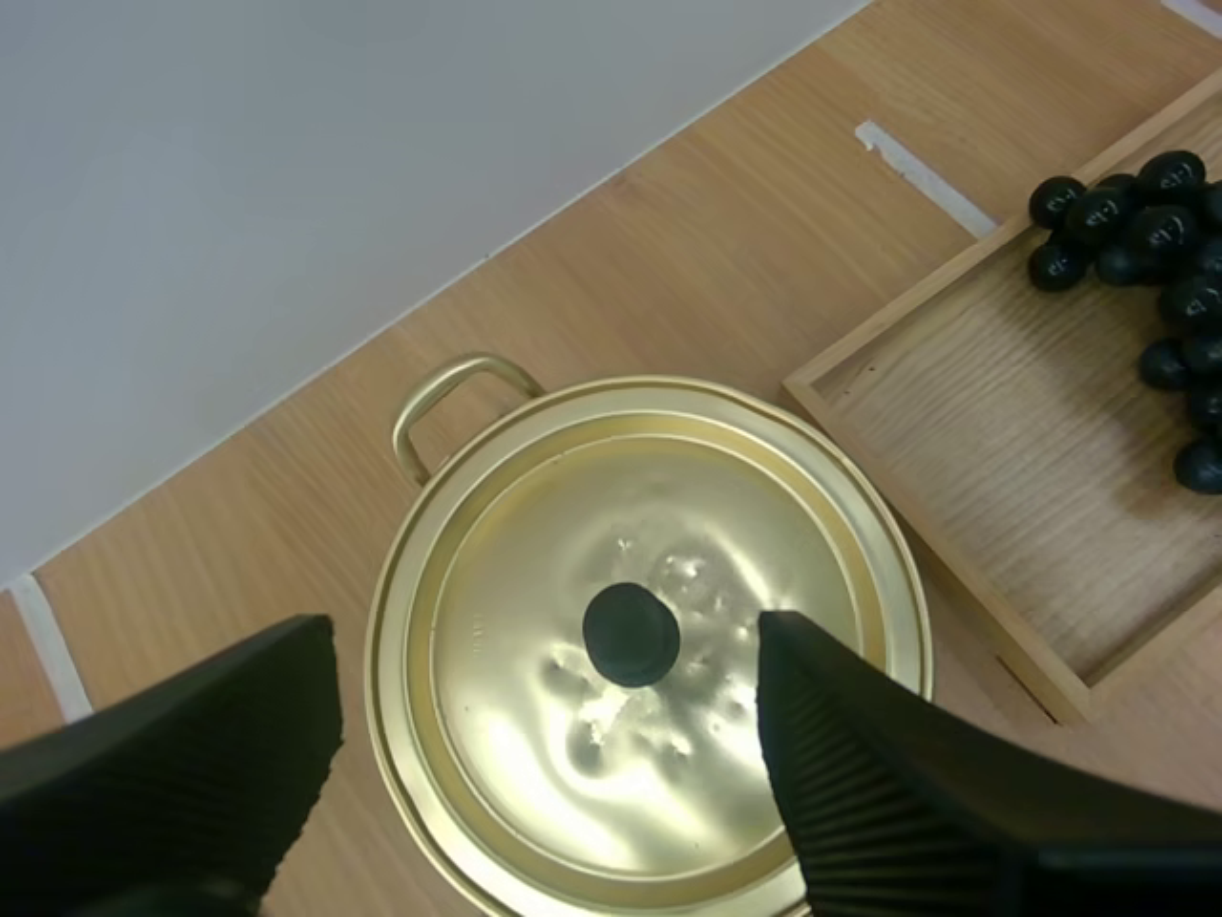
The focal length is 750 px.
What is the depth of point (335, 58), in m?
0.244
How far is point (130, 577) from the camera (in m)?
0.333
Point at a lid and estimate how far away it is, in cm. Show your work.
Location: (583, 572)
Edges: (369, 646), (928, 646)
Size in the image = 928 − 369 = 559 px
Real size ≈ 16.9 cm
Depth = focal length × real size / size in the image = 750 × 16.9 / 559 = 22.7 cm
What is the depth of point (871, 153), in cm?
36.1
